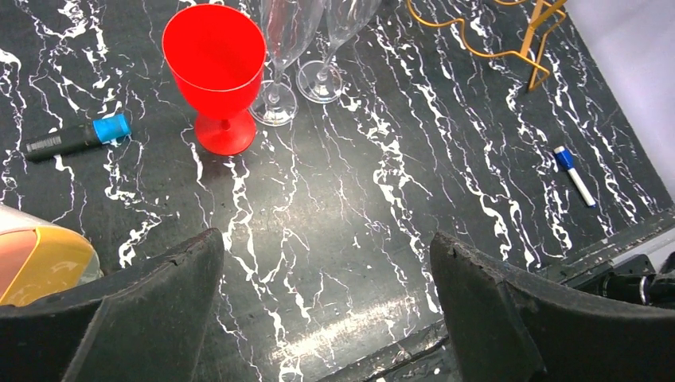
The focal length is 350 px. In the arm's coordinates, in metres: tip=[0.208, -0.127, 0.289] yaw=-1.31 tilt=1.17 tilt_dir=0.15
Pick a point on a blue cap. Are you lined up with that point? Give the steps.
Blue cap: pixel (111, 127)
Spot straight below the gripper: (267, 272)
Offset right in the picture ~ -0.188 m
Offset up in the picture ~ 0.155 m
Picture right, in the arm's axes = (cos(yaw), sin(yaw)) = (cos(-1.31), sin(-1.31)) = (0.258, -0.966)
Picture up, in the arm's axes = (-sin(yaw), cos(yaw)) = (0.966, 0.258)
Move = offset right * picture right + offset up * picture up = -0.188 * (0.258, -0.966) + 0.155 * (0.966, 0.258) = (0.101, 0.222) m
New position = tip + move = (0.208, -0.127) + (0.101, 0.222) = (0.309, 0.095) m
Distance to move = sqrt(0.101**2 + 0.222**2) = 0.244 m
Lined up (within 0.02 m)? 0.244 >= 0.02, so no
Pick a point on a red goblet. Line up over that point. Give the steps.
Red goblet: pixel (212, 39)
Spot straight below the gripper: (267, 272)
Offset right in the picture ~ -0.076 m
Offset up in the picture ~ 0.204 m
Picture right, in the arm's axes = (cos(yaw), sin(yaw)) = (cos(-1.31), sin(-1.31)) = (0.258, -0.966)
Picture up, in the arm's axes = (-sin(yaw), cos(yaw)) = (0.966, 0.258)
Move = offset right * picture right + offset up * picture up = -0.076 * (0.258, -0.966) + 0.204 * (0.966, 0.258) = (0.177, 0.126) m
New position = tip + move = (0.208, -0.127) + (0.177, 0.126) = (0.385, -0.001) m
Distance to move = sqrt(0.177**2 + 0.126**2) = 0.217 m
Lined up already (within 0.02 m)? 0.217 >= 0.02, so no
